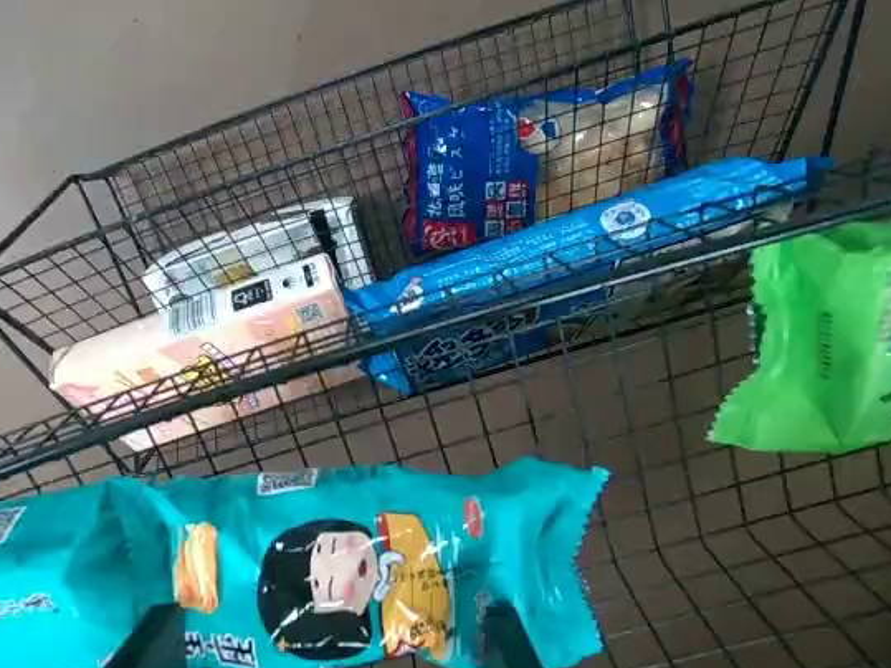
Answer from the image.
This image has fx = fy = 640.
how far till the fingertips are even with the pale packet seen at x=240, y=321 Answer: 17.2 cm
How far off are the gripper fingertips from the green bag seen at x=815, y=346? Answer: 12.5 cm
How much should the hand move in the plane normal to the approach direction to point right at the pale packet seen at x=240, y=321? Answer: Left: 5.8 cm, then up: 7.3 cm
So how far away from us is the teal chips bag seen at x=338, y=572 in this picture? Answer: 14.3 cm
